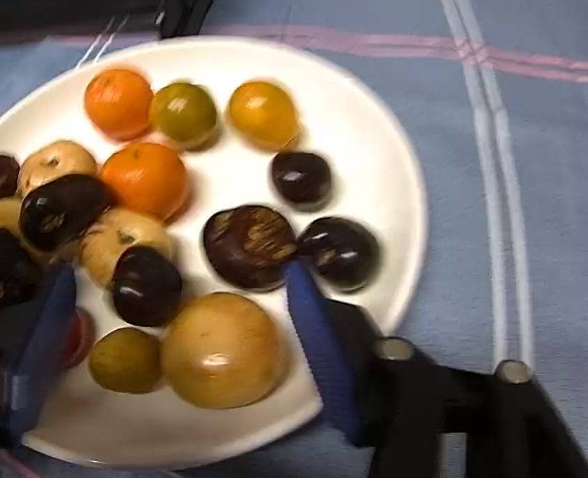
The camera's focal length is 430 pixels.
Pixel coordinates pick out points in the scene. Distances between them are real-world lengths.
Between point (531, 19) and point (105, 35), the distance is 38.2 cm.
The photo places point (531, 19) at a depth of 28.9 cm.
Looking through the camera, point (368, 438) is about 7.8 cm away.
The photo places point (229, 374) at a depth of 14.4 cm.
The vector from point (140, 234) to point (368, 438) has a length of 13.3 cm.
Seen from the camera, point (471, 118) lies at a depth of 23.6 cm.
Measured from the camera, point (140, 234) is 17.6 cm away.
